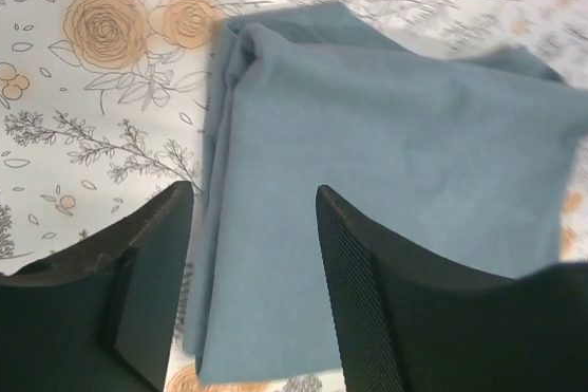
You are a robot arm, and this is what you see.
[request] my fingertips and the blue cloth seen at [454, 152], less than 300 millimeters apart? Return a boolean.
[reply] true
